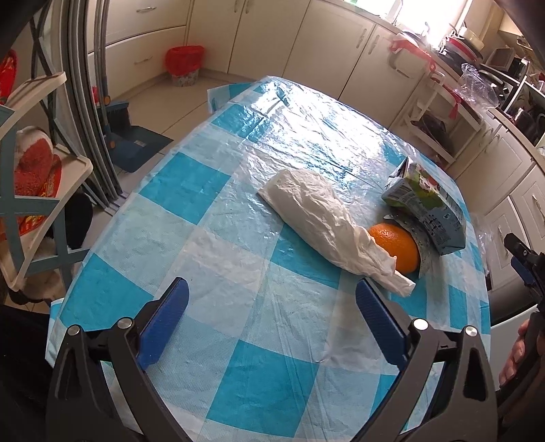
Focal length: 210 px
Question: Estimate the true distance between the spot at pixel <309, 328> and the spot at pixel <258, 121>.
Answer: 21.7 cm

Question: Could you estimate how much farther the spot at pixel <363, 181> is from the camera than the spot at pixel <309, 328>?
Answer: 10.0 cm

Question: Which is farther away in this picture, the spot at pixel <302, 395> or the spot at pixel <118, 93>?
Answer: The spot at pixel <118, 93>

